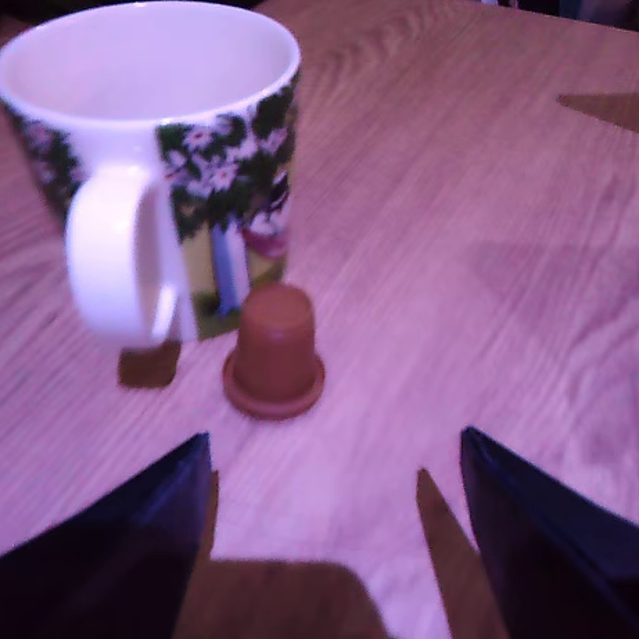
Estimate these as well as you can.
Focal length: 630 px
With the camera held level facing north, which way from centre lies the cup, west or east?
west
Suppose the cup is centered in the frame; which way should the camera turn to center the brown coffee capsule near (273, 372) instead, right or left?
right
